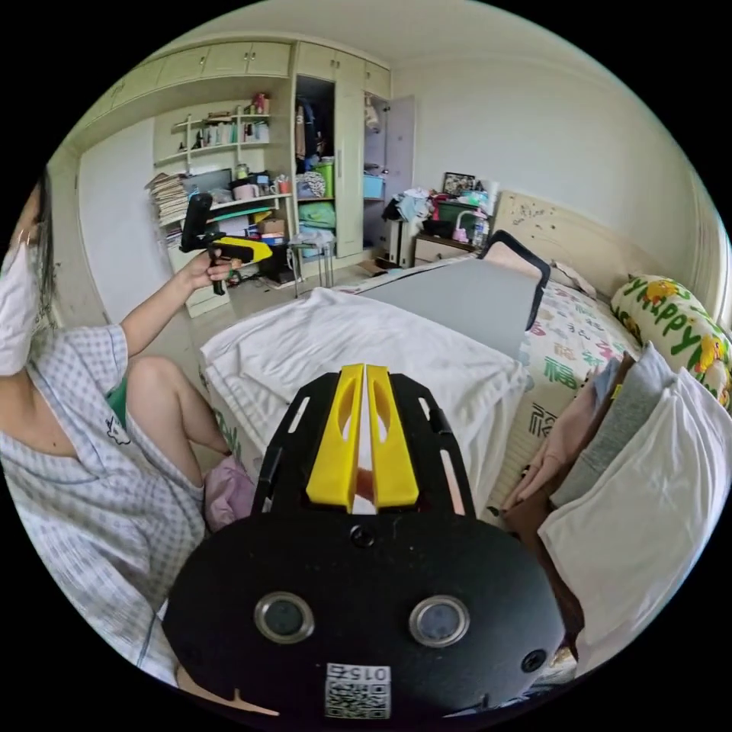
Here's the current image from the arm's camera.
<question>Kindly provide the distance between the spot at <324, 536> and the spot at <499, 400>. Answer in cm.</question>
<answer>35 cm</answer>
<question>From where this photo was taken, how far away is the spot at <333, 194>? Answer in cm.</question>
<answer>176 cm</answer>
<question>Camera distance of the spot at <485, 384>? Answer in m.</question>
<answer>0.33 m</answer>
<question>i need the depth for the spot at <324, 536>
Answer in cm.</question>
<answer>4 cm</answer>
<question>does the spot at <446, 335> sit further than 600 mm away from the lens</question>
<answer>no</answer>
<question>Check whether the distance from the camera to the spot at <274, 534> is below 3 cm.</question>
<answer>no</answer>
